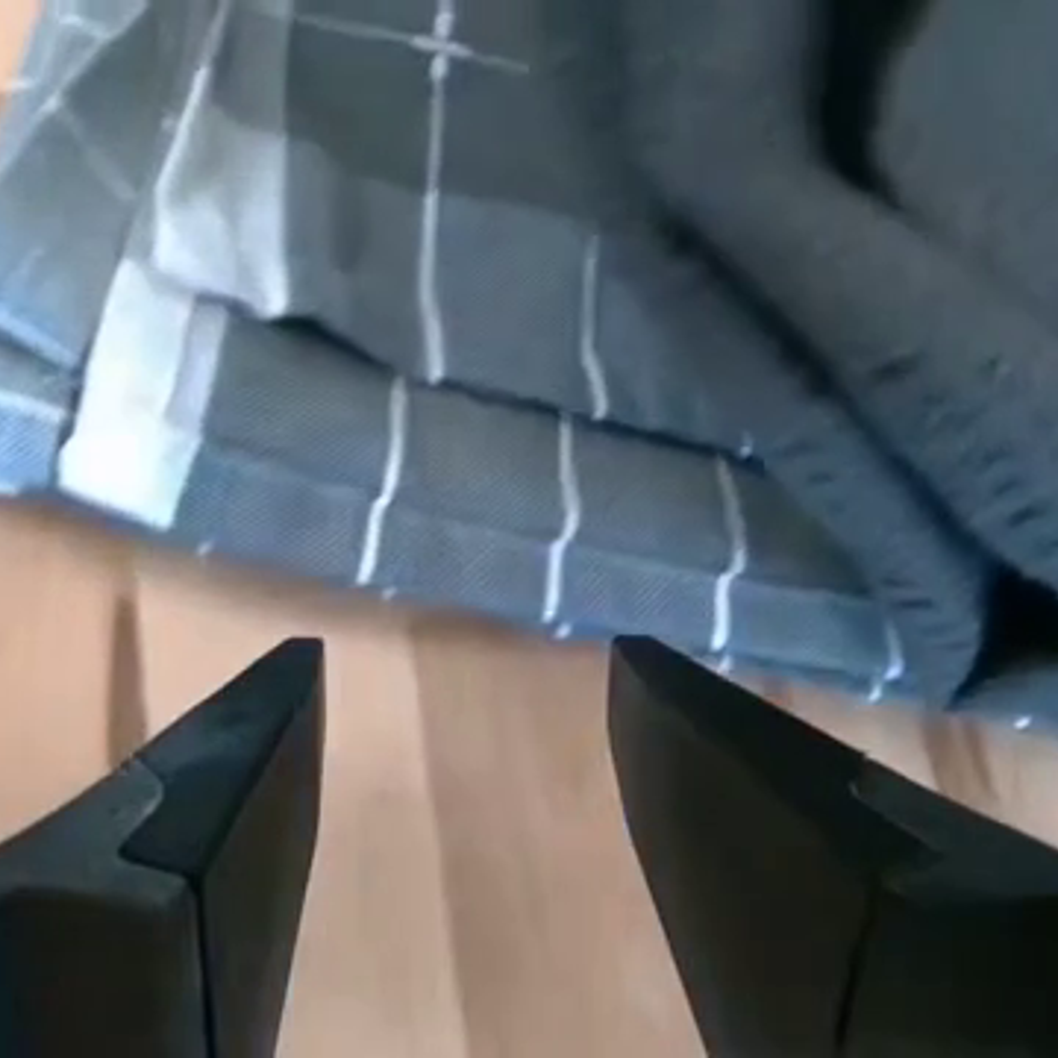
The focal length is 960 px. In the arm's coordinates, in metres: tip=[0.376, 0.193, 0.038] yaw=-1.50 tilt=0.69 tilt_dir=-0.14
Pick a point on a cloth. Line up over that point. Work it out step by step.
Cloth: pixel (692, 424)
Where the gripper would land: (409, 737)
Gap right in the image ≈ 0.046 m
Gap up in the image ≈ 0.052 m
Image right, in the arm's axes = (cos(yaw), sin(yaw)) = (cos(-1.50), sin(-1.50)) = (0.071, -0.997)
Image up, in the arm's axes = (-sin(yaw), cos(yaw)) = (0.997, 0.071)
Move = gap right × image right + gap up × image up = 0.046 × (0.071, -0.997) + 0.052 × (0.997, 0.071) = (0.055, -0.042) m
Goal = tip + move = (0.376, 0.193) + (0.055, -0.042) = (0.431, 0.151) m
Length of the move = √(0.055² + (-0.042)²) = 0.069 m
Lined up before moving (within 0.02 m)? 0.069 ≥ 0.02, so no
